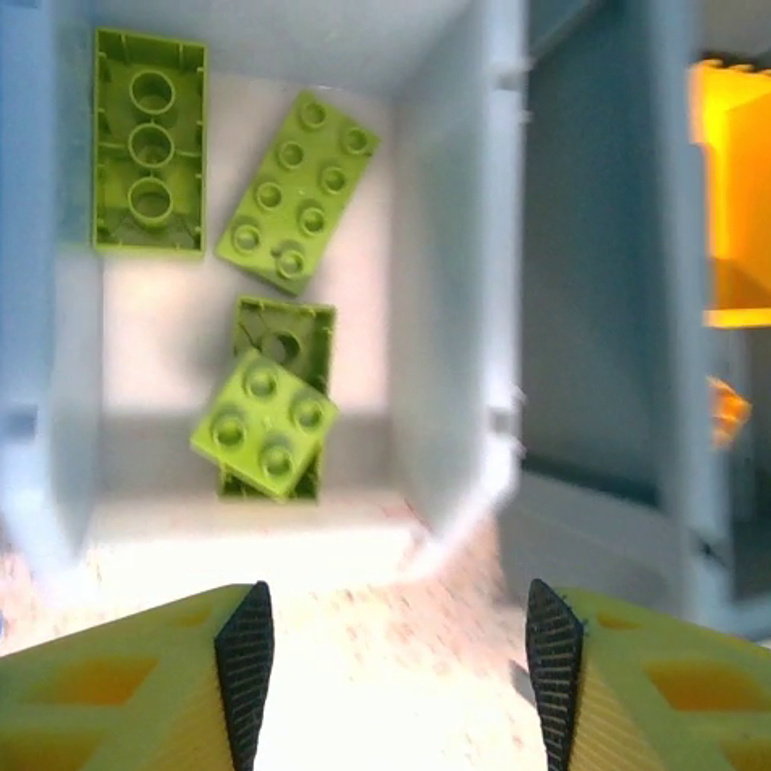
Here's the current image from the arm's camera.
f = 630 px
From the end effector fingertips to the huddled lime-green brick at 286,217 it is 15.1 cm.
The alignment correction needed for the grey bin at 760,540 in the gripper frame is 15.4 cm right and 10.7 cm down.
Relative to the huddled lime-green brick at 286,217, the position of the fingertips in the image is lower.
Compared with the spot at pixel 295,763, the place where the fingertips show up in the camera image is higher.
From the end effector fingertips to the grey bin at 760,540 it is 23.6 cm.
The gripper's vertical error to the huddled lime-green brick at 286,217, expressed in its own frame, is 2.8 cm up.
